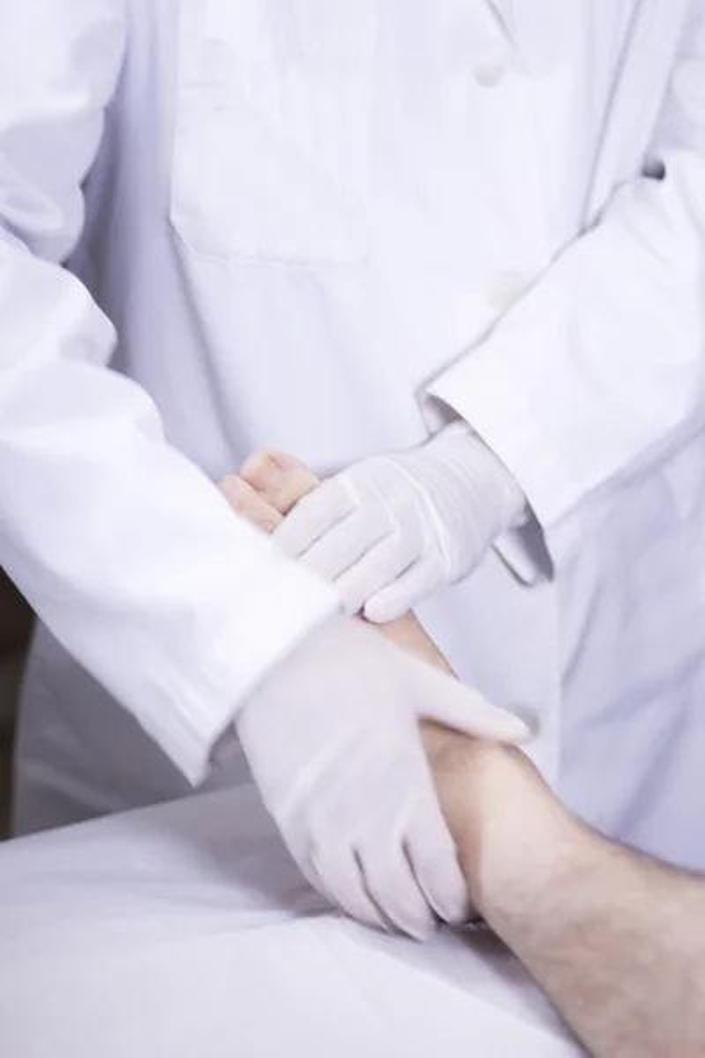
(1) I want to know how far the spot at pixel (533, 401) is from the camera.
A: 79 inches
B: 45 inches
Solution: B: 45 inches
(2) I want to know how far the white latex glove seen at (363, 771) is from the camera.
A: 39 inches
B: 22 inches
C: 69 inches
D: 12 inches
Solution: A: 39 inches
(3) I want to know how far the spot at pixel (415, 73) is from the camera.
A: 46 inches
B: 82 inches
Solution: A: 46 inches
